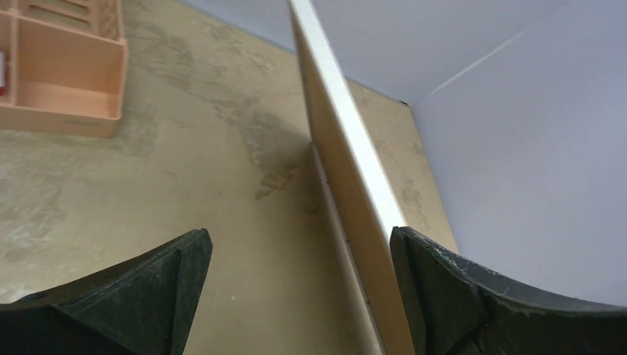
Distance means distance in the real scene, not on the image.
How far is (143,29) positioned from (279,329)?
45.9 cm

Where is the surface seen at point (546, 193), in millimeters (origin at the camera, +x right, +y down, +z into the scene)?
(512, 29, 707)

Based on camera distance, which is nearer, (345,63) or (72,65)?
(72,65)

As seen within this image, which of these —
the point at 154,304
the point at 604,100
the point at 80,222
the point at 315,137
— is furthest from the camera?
the point at 604,100

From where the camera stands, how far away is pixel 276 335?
0.399 meters

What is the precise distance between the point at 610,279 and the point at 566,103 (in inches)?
14.73

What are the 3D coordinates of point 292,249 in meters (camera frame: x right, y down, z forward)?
(-0.038, 0.101, 0.468)

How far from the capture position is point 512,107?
0.778m

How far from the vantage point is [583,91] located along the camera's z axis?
0.676 metres

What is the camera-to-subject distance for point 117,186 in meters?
0.348

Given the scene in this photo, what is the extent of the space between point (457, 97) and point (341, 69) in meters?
0.354

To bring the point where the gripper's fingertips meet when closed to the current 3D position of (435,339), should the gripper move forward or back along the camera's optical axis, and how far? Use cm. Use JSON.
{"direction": "back", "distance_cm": 4.6}

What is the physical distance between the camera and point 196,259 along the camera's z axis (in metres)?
0.130

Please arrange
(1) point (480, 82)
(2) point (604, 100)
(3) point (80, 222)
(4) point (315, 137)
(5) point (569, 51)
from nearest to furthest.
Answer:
(3) point (80, 222) < (4) point (315, 137) < (2) point (604, 100) < (5) point (569, 51) < (1) point (480, 82)

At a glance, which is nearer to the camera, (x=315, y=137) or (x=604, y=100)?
(x=315, y=137)

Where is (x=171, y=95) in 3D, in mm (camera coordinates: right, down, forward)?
(-204, -119, 440)

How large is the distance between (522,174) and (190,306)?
822 mm

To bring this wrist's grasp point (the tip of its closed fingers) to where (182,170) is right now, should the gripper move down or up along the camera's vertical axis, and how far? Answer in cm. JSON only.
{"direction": "up", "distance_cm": 3.8}

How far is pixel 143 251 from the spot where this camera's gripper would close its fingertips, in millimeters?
268

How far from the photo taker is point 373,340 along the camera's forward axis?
19.66 inches

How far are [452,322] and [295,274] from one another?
0.383 m

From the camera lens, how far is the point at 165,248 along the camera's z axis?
0.111 m

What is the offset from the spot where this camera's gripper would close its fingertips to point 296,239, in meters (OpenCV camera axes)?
(-0.025, 0.065, 0.333)

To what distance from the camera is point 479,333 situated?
75mm

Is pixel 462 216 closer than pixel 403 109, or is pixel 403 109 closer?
pixel 462 216

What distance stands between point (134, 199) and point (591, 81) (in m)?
0.879

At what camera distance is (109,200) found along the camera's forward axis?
0.337 m
